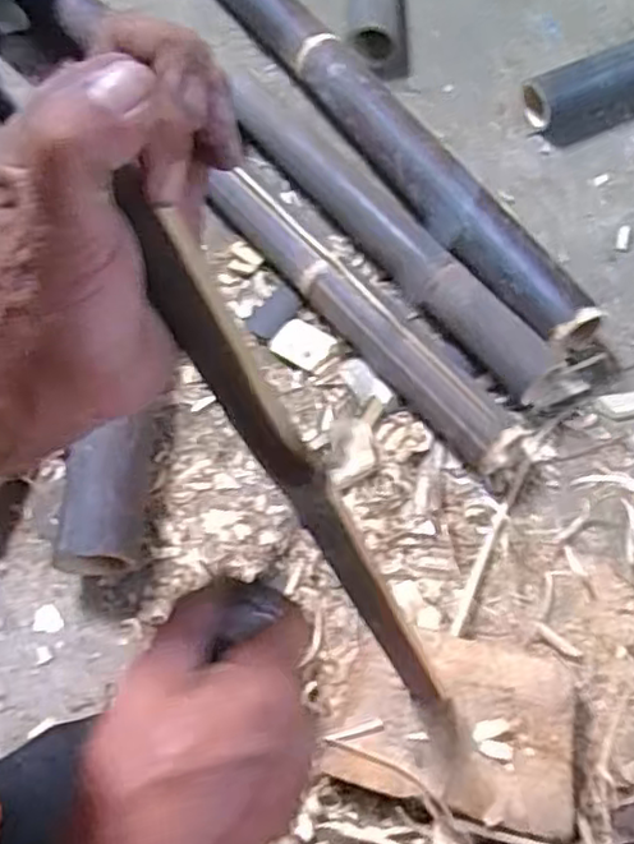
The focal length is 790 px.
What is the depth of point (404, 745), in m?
0.560
